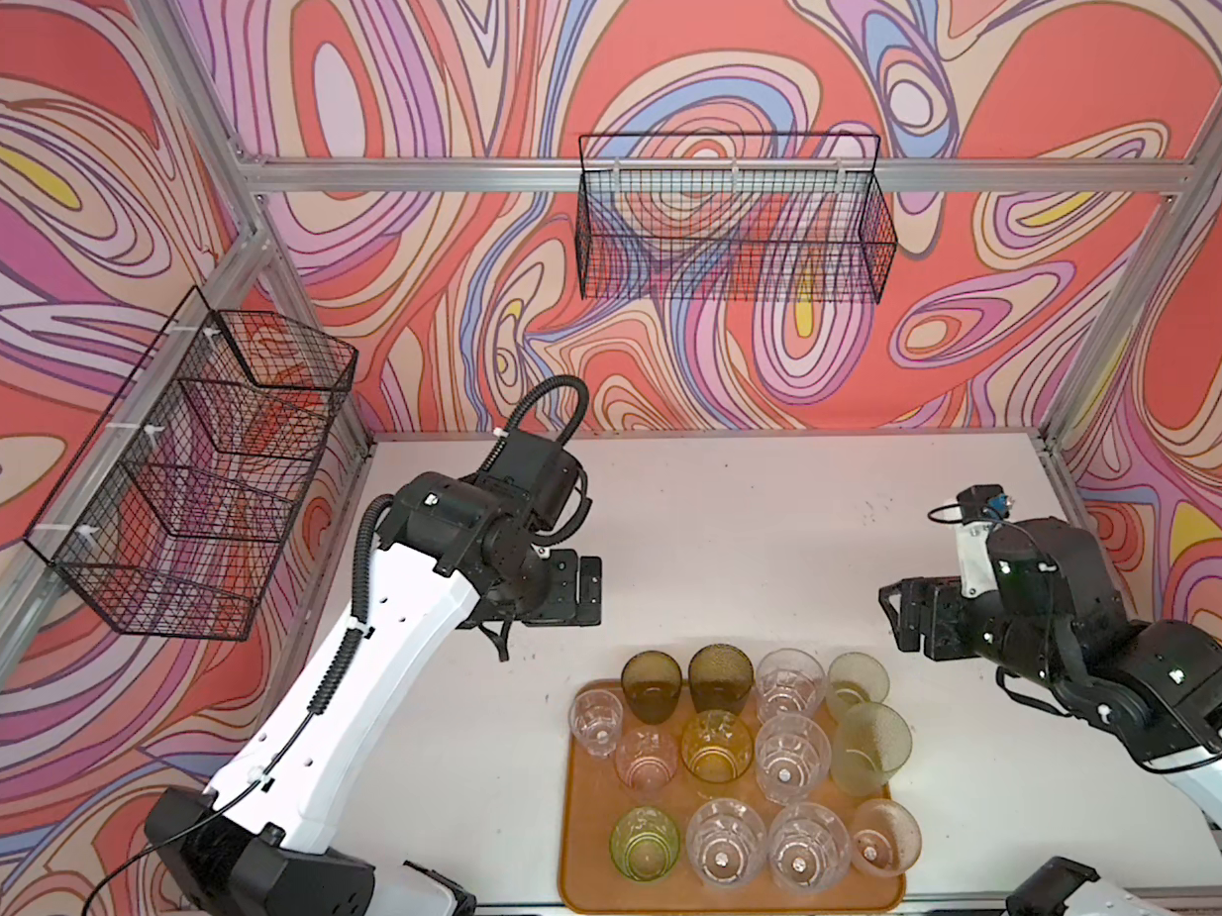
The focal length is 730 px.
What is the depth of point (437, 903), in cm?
62.5
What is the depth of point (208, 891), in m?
0.432
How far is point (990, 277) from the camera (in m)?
1.049
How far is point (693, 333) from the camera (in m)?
1.121
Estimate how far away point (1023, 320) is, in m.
1.112
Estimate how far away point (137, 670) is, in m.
0.760
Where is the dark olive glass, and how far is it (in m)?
(719, 675), 0.907 m
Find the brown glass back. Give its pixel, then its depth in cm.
(654, 683), 90.3 cm
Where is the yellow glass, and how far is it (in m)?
(717, 748), 0.879 m
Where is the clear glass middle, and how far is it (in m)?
(786, 676), 0.905 m
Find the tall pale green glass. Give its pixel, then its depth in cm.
(870, 744), 87.6 cm
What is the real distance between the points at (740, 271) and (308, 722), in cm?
85.0
